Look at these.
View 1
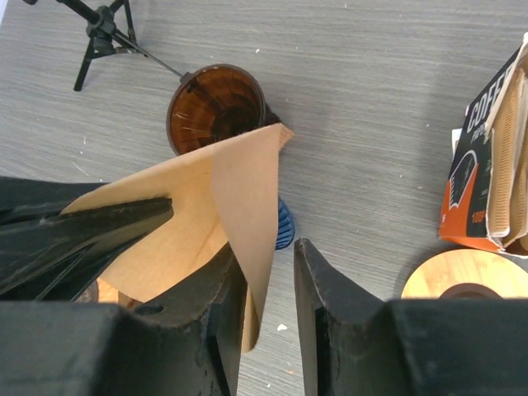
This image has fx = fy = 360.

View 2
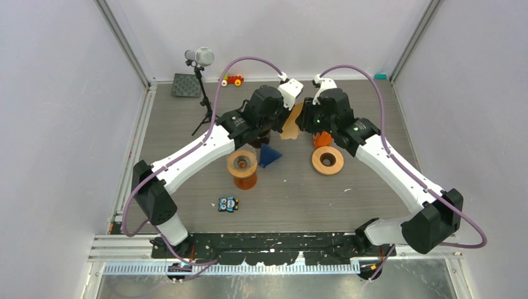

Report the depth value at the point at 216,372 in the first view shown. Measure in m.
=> 0.079 m
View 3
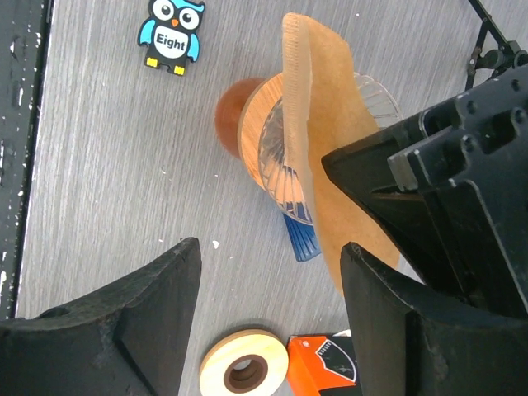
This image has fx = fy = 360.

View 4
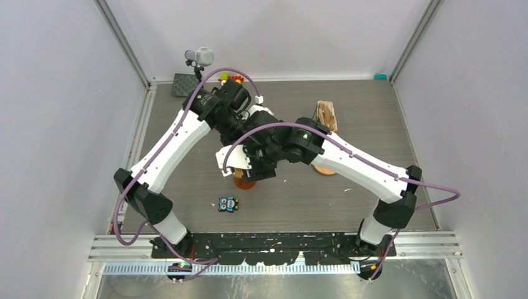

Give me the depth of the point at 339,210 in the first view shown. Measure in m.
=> 0.376 m
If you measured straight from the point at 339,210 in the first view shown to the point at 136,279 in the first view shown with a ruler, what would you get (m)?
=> 0.251 m
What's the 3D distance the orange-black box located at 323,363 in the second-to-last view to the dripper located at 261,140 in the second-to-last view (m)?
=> 0.342 m
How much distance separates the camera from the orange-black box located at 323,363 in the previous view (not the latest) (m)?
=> 0.464 m
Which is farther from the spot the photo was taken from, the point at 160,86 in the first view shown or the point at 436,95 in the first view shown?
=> the point at 160,86 in the first view shown
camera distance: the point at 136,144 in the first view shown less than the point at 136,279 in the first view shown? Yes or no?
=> no
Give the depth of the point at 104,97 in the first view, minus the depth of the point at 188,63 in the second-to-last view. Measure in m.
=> 0.147 m
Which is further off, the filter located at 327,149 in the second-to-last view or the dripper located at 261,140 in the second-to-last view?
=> the dripper
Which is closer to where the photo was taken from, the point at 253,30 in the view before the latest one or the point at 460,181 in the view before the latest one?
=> the point at 460,181 in the view before the latest one
